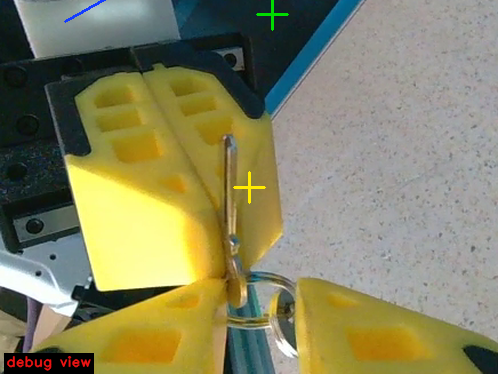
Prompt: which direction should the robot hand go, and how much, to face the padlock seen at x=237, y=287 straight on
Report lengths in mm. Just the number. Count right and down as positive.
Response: [-5, -5]

